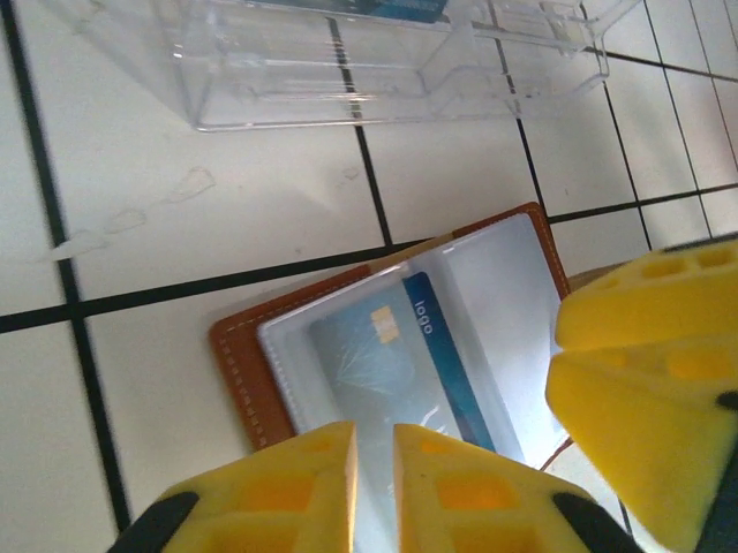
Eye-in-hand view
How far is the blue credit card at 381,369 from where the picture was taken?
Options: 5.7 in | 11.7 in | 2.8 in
5.7 in

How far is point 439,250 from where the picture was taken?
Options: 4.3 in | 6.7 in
6.7 in

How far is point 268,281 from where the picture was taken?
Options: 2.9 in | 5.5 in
5.5 in

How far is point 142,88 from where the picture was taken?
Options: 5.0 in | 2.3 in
5.0 in

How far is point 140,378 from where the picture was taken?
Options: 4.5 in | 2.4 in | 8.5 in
4.5 in

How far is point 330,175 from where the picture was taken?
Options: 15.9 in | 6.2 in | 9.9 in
6.2 in

